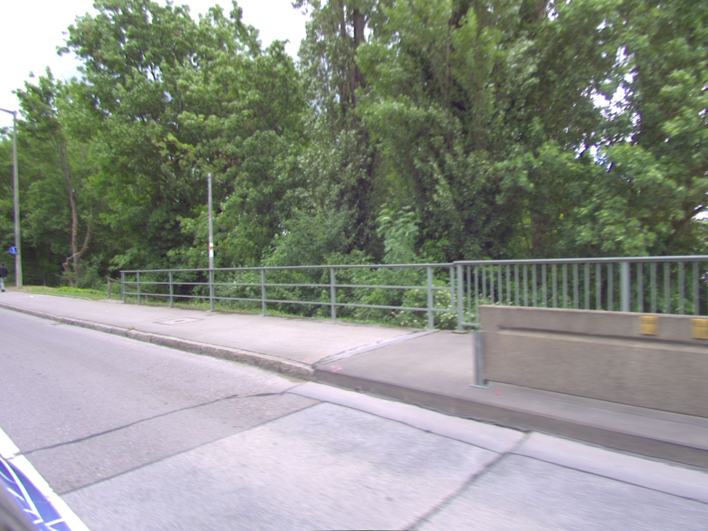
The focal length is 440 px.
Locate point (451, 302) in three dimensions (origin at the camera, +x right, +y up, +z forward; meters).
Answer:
(2.01, -0.74, 8.98)

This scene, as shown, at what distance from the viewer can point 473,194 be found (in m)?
10.2

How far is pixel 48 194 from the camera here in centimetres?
3579

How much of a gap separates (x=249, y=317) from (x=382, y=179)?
7.29 m

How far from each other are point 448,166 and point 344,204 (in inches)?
153

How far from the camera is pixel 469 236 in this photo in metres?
10.9

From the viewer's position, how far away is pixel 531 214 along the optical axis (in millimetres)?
10459

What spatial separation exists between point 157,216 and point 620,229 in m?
19.9

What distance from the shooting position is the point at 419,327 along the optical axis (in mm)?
8061

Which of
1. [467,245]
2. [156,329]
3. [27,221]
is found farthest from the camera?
[27,221]

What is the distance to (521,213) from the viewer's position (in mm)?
10834

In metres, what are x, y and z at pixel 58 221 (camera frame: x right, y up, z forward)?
(-20.90, 3.08, 32.07)

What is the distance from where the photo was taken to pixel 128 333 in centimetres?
973

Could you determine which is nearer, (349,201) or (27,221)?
(349,201)

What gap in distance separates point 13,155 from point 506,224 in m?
38.3

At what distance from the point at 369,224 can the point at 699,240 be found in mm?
9358

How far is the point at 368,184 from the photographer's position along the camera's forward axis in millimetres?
16839

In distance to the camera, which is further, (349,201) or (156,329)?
(349,201)

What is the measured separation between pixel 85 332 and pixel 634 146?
496 inches

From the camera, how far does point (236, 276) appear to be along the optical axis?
1461 cm

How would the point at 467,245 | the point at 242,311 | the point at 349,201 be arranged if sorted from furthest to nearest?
the point at 349,201
the point at 242,311
the point at 467,245

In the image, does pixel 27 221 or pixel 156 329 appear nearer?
pixel 156 329

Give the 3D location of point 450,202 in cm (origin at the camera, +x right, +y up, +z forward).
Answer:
(227, 143, 1027)
